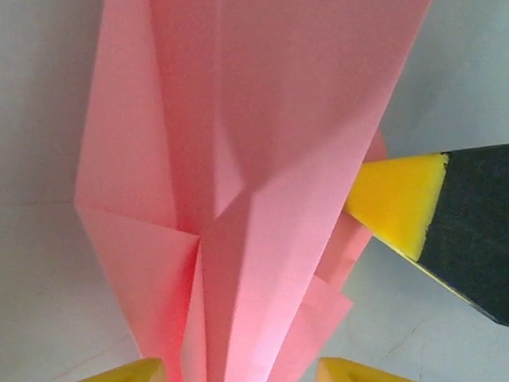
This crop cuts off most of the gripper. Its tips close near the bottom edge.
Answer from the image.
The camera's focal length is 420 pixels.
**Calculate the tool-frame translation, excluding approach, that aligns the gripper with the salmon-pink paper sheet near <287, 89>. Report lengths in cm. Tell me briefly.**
You'd move 1.0 cm to the right and 5.9 cm up.

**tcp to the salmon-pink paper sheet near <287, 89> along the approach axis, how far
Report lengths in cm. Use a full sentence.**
The forward distance from the fingertips along the approach axis to the salmon-pink paper sheet near <287, 89> is 2.6 cm.

